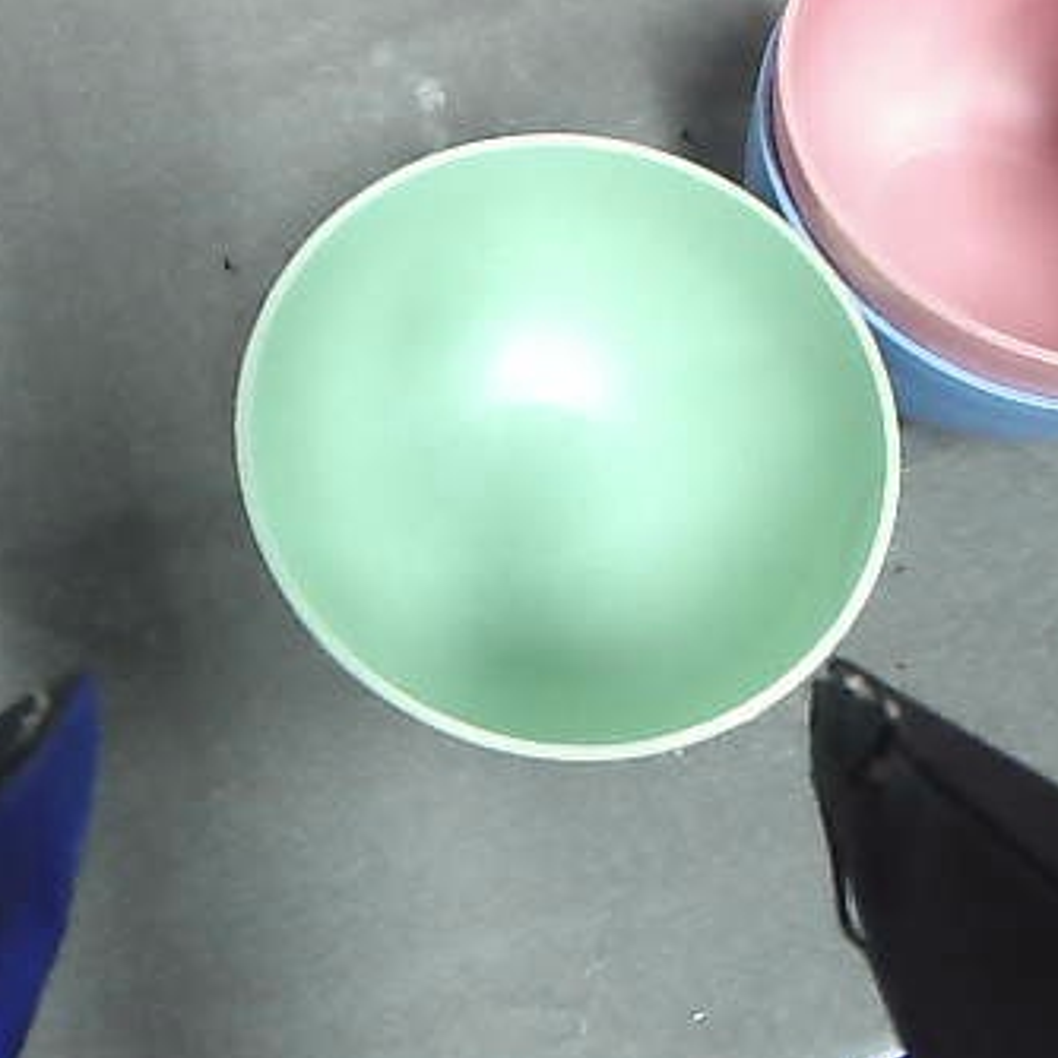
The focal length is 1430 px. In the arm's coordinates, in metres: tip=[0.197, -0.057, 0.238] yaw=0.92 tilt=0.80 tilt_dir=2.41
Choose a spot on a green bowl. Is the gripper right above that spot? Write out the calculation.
Green bowl: at (571, 438)
Going straight down, the gripper lands at: (384, 951)
Offset right in the picture ≈ 0.048 m
Offset up in the picture ≈ 0.130 m
Picture right, in the arm's axes = (cos(yaw), sin(yaw)) = (cos(0.92), sin(0.92)) = (0.606, 0.796)
Picture up, in the arm's axes = (-sin(yaw), cos(yaw)) = (-0.796, 0.606)
Move = offset right · picture right + offset up · picture up = 0.048 · (0.606, 0.796) + 0.130 · (-0.796, 0.606) = (-0.074, 0.117) m
Goal = tip + move = (0.197, -0.057) + (-0.074, 0.117) = (0.123, 0.060) m
Distance to move = √((-0.074)² + 0.117²) = 0.138 m
Lined up (within 0.02 m)? 0.138 ≥ 0.02, so no
